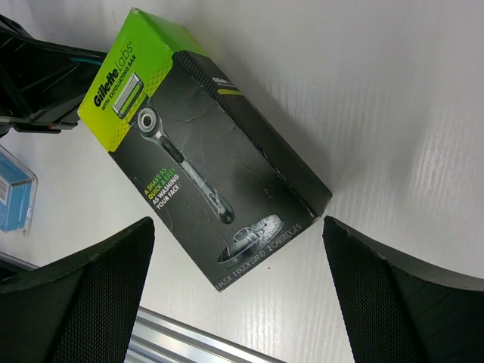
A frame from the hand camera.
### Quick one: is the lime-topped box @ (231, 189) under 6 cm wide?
No

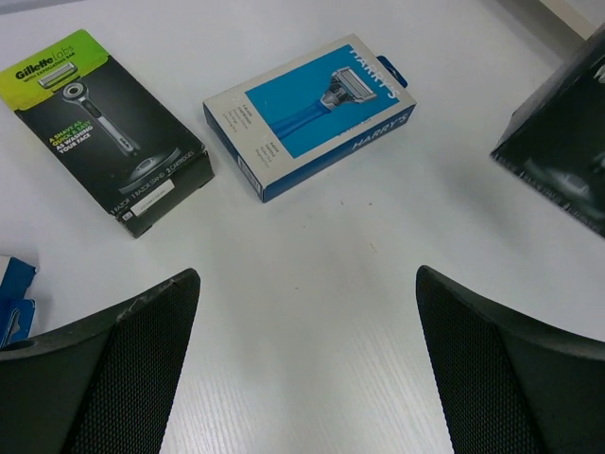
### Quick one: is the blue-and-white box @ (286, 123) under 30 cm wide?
Yes

